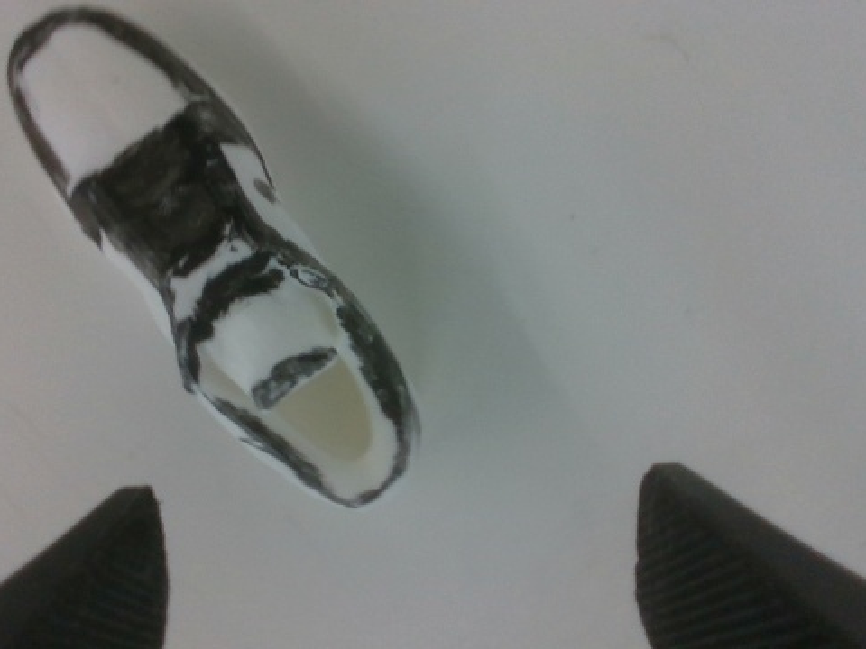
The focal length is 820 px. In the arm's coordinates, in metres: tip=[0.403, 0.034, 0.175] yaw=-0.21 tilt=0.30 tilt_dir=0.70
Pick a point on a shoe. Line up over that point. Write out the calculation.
Shoe: at (215, 271)
Spot straight below the gripper: (337, 401)
Gap right in the picture ~ -0.029 m
Gap up in the picture ~ 0.035 m
Picture right, in the arm's axes = (cos(yaw), sin(yaw)) = (cos(-0.21), sin(-0.21)) = (0.978, -0.208)
Picture up, in the arm's axes = (-sin(yaw), cos(yaw)) = (0.208, 0.978)
Move = gap right * picture right + gap up * picture up = -0.029 * (0.978, -0.208) + 0.035 * (0.208, 0.978) = (-0.021, 0.040) m
Goal = tip + move = (0.403, 0.034) + (-0.021, 0.040) = (0.382, 0.074) m
Distance to move = sqrt((-0.021)**2 + 0.040**2) = 0.045 m
Lined up already (within 0.02 m)? 0.045 >= 0.02, so no
